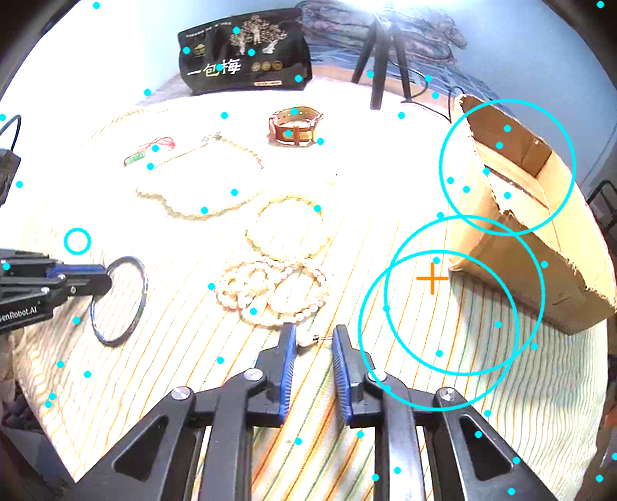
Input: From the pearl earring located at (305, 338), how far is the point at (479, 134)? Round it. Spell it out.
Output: thirteen inches
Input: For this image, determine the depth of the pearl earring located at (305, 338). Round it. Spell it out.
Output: five inches
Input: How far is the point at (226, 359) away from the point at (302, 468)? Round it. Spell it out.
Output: three inches
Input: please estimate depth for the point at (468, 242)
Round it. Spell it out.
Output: five inches
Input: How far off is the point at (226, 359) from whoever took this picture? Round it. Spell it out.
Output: five inches
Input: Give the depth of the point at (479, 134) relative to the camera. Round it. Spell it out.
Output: nine inches
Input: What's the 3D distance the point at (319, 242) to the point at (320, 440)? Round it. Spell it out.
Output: five inches
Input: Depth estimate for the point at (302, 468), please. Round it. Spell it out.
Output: three inches
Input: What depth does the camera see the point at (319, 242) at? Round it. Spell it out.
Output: six inches
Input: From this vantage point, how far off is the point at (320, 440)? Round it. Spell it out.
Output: four inches
